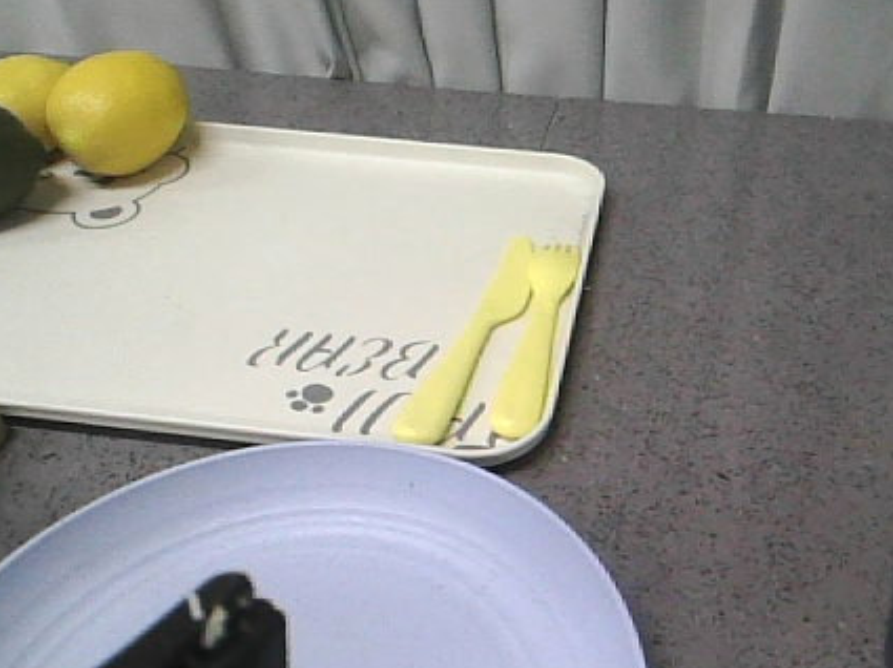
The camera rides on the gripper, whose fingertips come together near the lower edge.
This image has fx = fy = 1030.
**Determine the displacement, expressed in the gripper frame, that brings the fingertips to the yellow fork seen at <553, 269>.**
left by 0.009 m, down by 0.072 m, forward by 0.408 m

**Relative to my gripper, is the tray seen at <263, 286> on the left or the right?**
left

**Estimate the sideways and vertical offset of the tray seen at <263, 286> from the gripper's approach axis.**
left by 0.154 m, down by 0.079 m

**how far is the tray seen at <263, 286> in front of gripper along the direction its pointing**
0.400 m

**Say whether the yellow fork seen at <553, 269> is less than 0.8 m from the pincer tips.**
yes

